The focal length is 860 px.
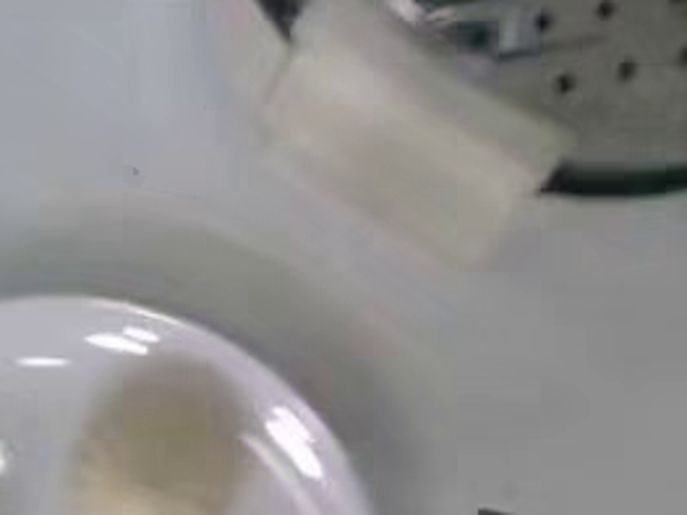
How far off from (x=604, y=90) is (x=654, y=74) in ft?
0.07

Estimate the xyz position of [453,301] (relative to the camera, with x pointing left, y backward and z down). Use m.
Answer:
(-0.057, -0.459, 0.024)

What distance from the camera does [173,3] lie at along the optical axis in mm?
452

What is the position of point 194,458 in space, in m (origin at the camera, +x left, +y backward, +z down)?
(0.073, -0.412, 0.099)

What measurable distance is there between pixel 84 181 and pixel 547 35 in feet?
0.77

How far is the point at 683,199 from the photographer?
49.0cm

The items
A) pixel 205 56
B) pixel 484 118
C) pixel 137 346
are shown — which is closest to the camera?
pixel 484 118

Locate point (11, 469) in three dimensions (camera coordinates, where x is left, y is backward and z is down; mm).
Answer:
(162, -402, 103)

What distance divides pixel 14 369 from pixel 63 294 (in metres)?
0.04

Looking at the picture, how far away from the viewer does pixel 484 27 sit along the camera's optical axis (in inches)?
12.64

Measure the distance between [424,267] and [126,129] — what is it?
16.9 cm

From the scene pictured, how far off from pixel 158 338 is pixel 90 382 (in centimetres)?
4.0

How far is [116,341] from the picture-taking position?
40.5 centimetres

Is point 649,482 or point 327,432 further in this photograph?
point 649,482

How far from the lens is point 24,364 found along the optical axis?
0.40 meters

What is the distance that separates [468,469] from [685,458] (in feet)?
0.41

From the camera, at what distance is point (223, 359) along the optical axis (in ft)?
1.34

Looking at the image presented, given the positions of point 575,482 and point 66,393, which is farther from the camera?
point 575,482

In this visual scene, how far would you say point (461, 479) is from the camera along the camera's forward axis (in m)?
0.45

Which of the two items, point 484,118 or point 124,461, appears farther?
point 124,461

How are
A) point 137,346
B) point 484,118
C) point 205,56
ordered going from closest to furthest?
point 484,118 < point 137,346 < point 205,56

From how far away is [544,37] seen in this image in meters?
0.32

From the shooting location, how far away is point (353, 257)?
0.45 meters
